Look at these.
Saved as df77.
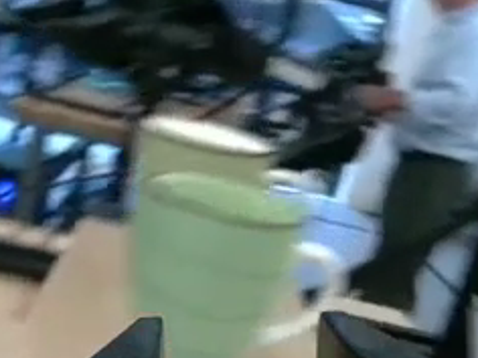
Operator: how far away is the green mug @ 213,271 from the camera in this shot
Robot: Around 0.332 meters.
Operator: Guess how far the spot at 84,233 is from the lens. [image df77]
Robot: Around 0.572 meters.
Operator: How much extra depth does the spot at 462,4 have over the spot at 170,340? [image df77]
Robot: Around 1.847 meters.
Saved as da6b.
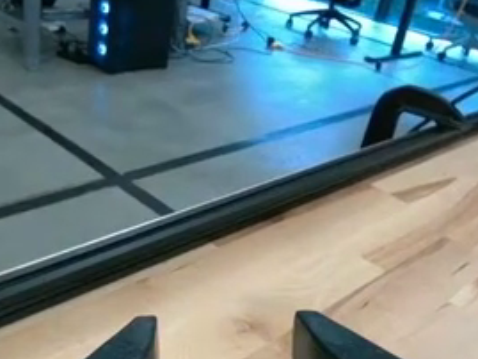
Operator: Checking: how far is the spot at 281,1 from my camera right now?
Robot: Around 5.568 meters.
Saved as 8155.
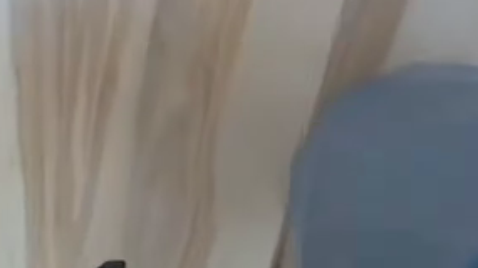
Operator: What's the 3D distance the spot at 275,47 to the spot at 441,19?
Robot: Around 0.044 meters.
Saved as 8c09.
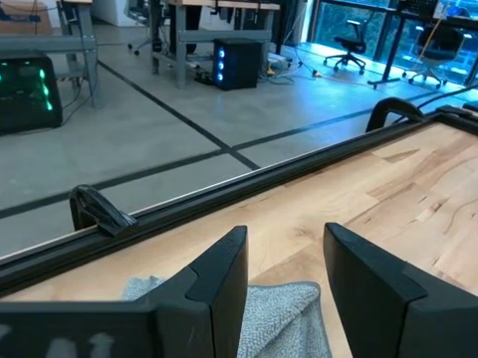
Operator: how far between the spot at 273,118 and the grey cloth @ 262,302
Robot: Around 2.845 meters.
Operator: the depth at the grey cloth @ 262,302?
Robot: Around 0.236 meters.
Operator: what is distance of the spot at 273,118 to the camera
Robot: Around 2.990 meters.
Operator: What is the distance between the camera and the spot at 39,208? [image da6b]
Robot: Around 2.023 meters.
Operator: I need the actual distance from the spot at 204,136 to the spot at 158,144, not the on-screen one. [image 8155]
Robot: Around 0.013 meters.
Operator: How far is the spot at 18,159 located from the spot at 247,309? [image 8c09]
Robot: Around 2.260 meters.
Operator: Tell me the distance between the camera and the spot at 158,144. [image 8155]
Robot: Around 0.156 meters.
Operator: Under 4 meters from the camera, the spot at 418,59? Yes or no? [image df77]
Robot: Yes.
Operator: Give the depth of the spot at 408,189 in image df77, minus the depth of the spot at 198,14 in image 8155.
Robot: 2.103 meters.
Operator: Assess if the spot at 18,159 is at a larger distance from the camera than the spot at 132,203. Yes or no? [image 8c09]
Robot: Yes.
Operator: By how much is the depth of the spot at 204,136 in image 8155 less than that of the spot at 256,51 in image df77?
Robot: 0.583 meters.
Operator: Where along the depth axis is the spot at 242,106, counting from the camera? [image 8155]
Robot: Around 0.155 meters.
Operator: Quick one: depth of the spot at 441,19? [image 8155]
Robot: Around 0.153 meters.
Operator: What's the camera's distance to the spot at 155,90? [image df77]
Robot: Around 0.618 meters.
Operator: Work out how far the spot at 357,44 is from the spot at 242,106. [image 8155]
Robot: Around 0.035 meters.
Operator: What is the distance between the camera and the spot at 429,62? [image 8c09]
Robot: Around 4.062 meters.
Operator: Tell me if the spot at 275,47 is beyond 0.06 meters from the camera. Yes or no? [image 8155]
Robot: Yes.
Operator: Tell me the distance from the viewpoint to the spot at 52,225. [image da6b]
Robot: Around 1.942 meters.
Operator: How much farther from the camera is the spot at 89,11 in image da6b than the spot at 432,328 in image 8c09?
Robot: 3.498 meters.
